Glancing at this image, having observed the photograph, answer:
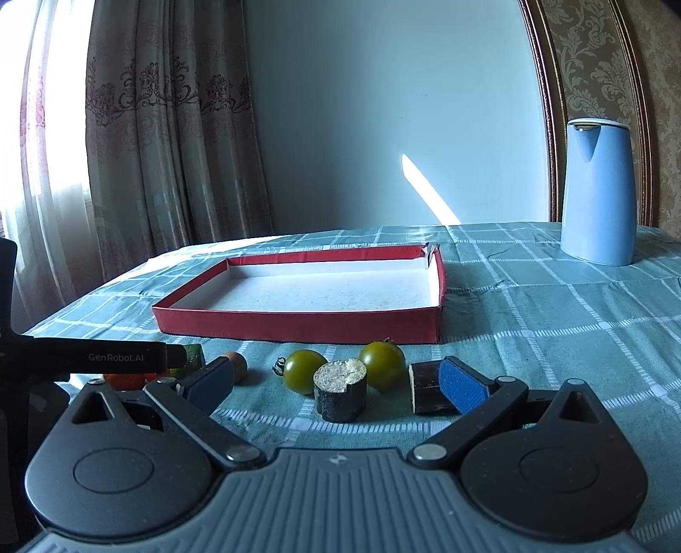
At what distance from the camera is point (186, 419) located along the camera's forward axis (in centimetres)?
6.6

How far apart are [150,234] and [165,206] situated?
0.114 meters

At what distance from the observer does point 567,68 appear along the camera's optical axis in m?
0.634

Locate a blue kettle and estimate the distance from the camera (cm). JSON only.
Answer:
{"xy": [598, 191], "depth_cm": 34.5}

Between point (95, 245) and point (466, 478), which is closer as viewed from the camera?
point (466, 478)

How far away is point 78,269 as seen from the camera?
0.779 meters

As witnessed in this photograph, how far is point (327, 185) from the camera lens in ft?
4.306

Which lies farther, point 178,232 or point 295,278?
point 178,232

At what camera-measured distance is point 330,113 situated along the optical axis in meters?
1.187

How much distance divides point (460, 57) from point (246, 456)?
1.262m

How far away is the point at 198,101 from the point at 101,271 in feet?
2.395

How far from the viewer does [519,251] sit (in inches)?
18.19

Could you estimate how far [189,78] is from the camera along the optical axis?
3.078 feet

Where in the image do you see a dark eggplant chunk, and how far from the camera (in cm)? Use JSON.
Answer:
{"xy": [340, 391], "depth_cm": 18.6}

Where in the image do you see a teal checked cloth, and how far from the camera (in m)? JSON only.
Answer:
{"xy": [553, 323], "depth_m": 0.255}

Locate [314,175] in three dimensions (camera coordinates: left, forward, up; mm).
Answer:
(95, 1319, 464)

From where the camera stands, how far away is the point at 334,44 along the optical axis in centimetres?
106.0

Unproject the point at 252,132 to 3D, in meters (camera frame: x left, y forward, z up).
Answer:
(0.397, 1.344, 0.708)

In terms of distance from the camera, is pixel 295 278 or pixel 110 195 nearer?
pixel 295 278

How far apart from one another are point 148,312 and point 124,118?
0.855 meters
